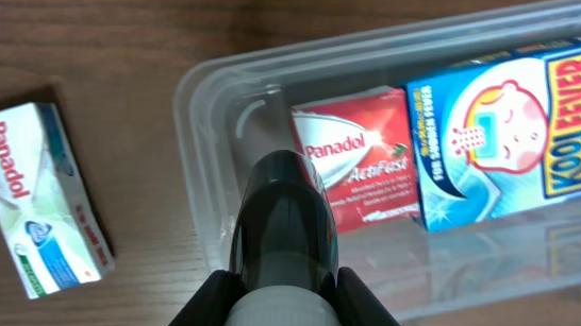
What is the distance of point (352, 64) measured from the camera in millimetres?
241

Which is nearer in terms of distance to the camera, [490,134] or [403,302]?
[490,134]

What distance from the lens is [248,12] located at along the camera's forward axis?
0.23m

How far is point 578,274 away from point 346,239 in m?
0.19

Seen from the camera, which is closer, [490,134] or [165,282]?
[490,134]

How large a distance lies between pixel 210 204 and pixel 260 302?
6.88 inches

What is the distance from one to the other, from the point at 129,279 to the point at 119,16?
0.18 metres

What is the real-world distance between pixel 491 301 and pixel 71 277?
308mm

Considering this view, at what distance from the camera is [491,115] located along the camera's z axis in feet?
0.73

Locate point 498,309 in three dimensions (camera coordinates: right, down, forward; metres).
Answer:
(0.166, 0.117, 0.281)

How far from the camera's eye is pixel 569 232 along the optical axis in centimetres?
27.8

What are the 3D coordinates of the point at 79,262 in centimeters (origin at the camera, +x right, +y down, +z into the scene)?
(-13.3, 6.3, 21.0)

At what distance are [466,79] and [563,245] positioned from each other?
168 millimetres

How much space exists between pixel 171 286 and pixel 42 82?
167mm

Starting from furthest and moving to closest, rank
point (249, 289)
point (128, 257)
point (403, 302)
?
1. point (403, 302)
2. point (128, 257)
3. point (249, 289)

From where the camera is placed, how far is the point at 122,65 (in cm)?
22.7

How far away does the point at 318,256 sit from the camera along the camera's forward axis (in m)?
0.10

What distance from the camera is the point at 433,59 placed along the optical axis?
246 millimetres

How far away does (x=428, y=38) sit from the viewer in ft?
0.80

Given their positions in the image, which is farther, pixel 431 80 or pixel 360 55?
pixel 360 55

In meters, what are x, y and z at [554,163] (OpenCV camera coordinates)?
(0.170, 0.000, 0.229)

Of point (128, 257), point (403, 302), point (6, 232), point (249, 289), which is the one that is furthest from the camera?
point (403, 302)

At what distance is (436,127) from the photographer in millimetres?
220
